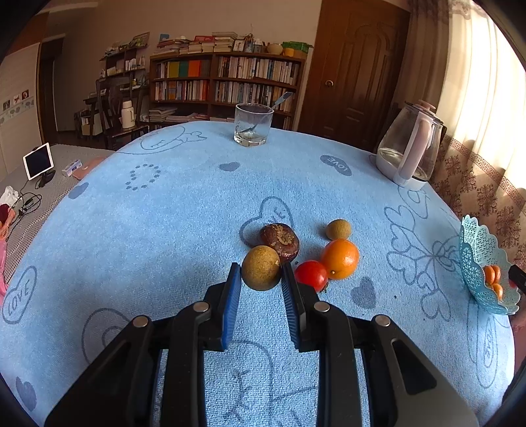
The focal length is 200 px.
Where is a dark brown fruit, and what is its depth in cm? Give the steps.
Position in the image: (280, 241)
Edges: (266, 225), (296, 256)
Span in pixels = sqrt((296 - 266)^2 + (256 - 225)^2) = 43 px
Real span: about 4.0 cm
Depth = focal length * real span / span in pixels = 200 * 4.0 / 43 = 18.6 cm
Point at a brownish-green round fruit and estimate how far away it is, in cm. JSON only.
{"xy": [261, 268], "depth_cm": 11.3}
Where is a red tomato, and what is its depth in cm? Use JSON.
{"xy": [311, 275], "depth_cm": 15.4}
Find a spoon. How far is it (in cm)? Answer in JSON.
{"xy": [282, 99], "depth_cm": 31.3}
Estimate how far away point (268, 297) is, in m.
0.157
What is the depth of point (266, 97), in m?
1.609
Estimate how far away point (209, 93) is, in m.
1.663
